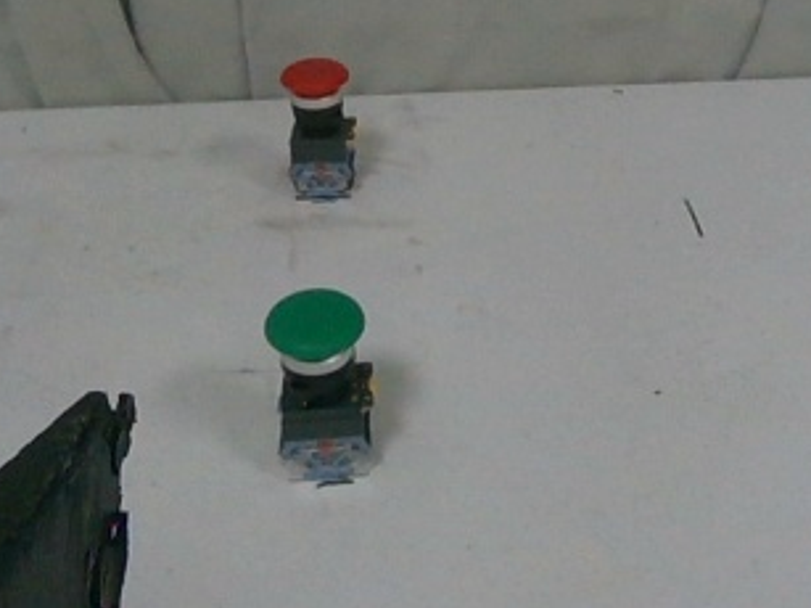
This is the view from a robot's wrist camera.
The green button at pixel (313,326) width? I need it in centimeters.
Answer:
Roughly 3.7 cm.
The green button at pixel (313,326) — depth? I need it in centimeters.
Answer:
Roughly 39.4 cm.
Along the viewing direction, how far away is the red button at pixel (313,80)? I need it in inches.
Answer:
Roughly 22.7 in.
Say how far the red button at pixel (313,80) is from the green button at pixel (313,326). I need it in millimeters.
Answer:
Roughly 212 mm.
